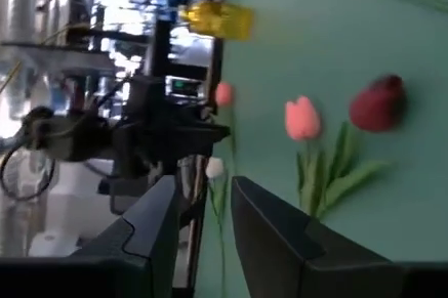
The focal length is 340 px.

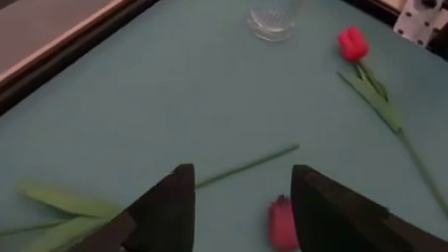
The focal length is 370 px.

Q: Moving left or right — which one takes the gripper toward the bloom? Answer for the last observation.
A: Right.
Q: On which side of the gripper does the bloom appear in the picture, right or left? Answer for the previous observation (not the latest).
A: Right.
